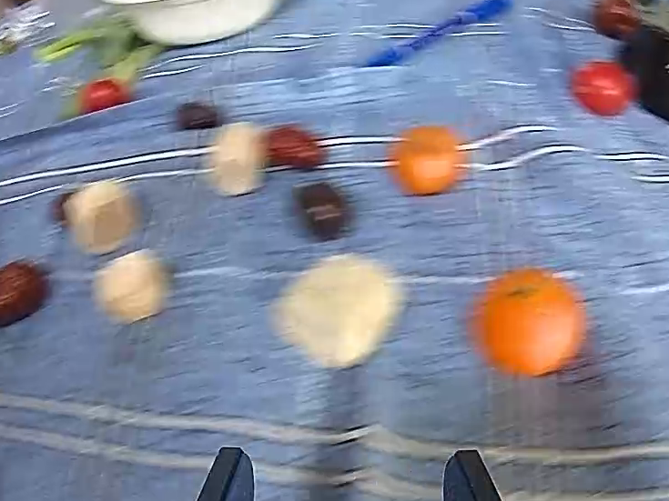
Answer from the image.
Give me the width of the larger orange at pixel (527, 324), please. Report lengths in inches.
1.5 inches
